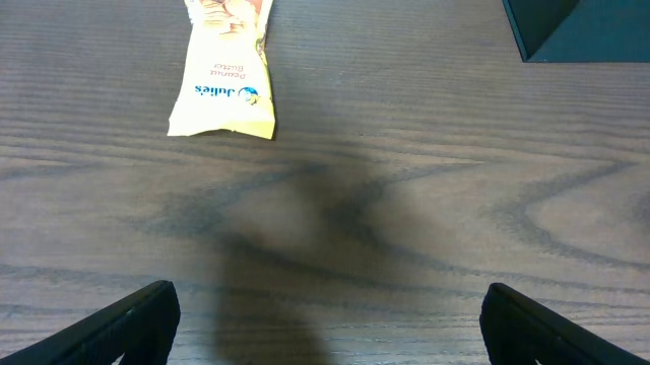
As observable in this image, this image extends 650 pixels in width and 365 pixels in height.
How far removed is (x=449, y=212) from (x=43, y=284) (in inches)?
9.47

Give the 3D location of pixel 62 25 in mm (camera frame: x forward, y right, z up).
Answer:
(242, -197, 117)

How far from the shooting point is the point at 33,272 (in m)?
0.182

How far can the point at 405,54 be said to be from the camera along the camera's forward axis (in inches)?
10.07

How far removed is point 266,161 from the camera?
0.707 ft

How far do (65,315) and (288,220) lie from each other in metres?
0.130

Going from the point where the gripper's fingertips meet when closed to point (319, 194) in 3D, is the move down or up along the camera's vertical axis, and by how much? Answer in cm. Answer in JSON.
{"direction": "up", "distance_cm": 2.7}

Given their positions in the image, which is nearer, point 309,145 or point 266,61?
point 309,145

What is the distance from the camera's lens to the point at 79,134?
212mm

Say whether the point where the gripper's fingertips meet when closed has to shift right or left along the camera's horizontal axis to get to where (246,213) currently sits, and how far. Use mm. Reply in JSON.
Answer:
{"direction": "left", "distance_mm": 49}

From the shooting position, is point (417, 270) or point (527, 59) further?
point (527, 59)

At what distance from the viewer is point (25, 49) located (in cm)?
23.2

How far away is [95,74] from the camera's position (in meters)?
0.229

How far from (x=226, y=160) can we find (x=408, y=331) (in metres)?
0.151

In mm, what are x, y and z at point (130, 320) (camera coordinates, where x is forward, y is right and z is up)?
(77, -47, -33)

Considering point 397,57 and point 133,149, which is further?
point 397,57

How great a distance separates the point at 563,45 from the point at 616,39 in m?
0.037

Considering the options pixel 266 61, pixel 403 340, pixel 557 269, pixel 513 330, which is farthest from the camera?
pixel 266 61

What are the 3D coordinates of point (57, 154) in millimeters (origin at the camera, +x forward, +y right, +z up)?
(206, -171, 18)

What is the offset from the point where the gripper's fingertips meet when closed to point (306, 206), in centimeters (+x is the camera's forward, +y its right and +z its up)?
(11.2, -1.2, 1.9)

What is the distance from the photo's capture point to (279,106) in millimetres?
231

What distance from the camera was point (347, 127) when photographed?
0.751 ft

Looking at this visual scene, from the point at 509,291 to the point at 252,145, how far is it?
173mm

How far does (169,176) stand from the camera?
20.7 centimetres

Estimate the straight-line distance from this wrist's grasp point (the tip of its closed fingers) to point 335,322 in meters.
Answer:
0.100

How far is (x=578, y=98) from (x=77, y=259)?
36.0 centimetres

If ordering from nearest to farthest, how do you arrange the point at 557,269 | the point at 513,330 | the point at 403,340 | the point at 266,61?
the point at 513,330, the point at 403,340, the point at 557,269, the point at 266,61
